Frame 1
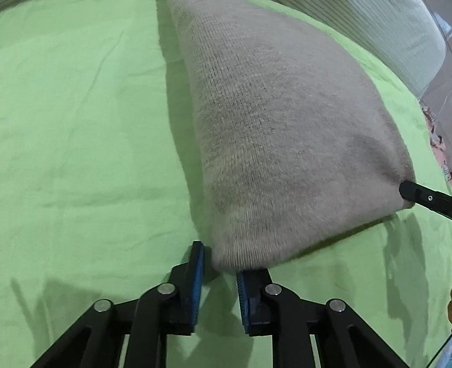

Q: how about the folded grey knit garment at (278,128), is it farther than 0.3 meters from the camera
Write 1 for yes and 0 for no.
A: 0
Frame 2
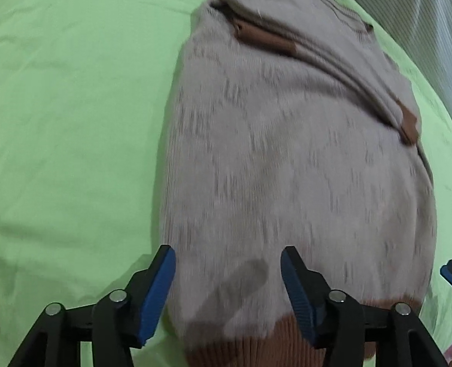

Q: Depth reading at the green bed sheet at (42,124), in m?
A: 0.13
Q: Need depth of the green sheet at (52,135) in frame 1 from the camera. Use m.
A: 0.11
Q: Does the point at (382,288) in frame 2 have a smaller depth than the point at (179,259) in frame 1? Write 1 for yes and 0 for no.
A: 0
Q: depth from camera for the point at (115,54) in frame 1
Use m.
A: 0.15
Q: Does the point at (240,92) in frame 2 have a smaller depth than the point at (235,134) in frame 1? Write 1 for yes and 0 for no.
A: 0
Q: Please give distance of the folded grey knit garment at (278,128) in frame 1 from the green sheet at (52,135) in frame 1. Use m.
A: 0.15
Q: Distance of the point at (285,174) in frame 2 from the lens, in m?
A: 0.20
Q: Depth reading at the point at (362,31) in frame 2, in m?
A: 0.35
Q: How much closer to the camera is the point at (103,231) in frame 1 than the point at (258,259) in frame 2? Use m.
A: 0.06
